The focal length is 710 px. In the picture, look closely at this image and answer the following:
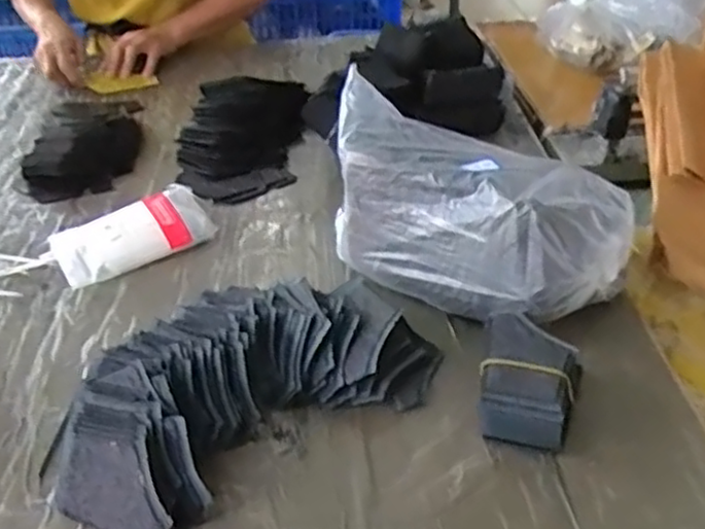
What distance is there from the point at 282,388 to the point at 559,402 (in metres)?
0.23

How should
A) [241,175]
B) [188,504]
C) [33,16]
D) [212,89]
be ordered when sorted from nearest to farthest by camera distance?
[188,504] → [241,175] → [212,89] → [33,16]

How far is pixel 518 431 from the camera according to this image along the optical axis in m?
0.56

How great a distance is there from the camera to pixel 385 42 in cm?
103.4

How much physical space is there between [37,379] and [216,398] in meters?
0.19

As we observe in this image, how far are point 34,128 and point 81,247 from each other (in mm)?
309

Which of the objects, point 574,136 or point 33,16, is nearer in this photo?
point 574,136

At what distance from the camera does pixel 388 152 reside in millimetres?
688

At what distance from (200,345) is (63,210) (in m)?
0.39

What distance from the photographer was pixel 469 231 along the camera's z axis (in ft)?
2.10

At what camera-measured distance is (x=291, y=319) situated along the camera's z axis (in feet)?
2.11

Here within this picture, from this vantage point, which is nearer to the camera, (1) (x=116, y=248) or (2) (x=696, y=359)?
(2) (x=696, y=359)

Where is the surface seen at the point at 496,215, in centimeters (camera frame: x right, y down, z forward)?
(12.6, -4.3, 61.9)

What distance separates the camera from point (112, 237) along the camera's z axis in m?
0.81

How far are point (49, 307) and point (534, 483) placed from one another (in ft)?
1.71

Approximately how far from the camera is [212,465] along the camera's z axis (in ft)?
1.90

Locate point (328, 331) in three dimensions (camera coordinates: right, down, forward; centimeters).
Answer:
(-2.1, 6.0, 63.1)

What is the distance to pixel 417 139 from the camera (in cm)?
72.7

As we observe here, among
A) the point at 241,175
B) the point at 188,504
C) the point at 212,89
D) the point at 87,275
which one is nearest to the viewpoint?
the point at 188,504

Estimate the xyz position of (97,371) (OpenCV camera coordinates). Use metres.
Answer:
(-0.217, 0.091, 0.602)

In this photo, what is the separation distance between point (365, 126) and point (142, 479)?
39.0cm

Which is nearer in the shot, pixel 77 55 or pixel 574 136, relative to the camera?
pixel 574 136

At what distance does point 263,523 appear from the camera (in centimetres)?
53.7
